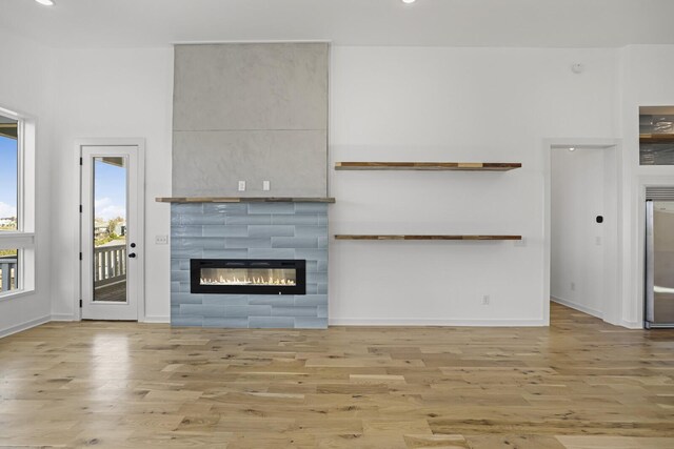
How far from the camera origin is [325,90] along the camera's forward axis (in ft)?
15.2

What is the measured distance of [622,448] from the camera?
7.09 ft

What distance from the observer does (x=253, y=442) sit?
7.20 ft

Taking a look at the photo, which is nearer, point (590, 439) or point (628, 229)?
point (590, 439)

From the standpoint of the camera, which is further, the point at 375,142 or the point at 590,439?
the point at 375,142

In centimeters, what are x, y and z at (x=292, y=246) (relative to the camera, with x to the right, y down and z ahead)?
(-53, 26, 454)

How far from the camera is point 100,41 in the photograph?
4.60m

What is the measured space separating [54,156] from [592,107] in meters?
6.73

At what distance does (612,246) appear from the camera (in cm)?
478

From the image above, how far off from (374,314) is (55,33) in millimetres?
4955

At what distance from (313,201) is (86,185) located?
289cm

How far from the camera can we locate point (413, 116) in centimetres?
469

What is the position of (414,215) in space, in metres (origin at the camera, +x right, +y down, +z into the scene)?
(0.94, -0.12, 4.67)

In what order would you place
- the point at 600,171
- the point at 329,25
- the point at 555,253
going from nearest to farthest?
the point at 329,25, the point at 600,171, the point at 555,253

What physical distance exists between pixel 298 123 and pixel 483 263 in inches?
111

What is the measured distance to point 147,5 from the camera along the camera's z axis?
12.6 ft

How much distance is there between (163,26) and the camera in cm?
425

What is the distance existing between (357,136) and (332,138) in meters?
0.31

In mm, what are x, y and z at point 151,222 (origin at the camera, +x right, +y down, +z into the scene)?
(-2309, -26, 4758)

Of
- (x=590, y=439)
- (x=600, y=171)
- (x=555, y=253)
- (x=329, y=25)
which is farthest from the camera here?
(x=555, y=253)

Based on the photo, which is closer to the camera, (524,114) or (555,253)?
(524,114)

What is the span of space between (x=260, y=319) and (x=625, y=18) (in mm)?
5158

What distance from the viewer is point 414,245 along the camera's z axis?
467cm
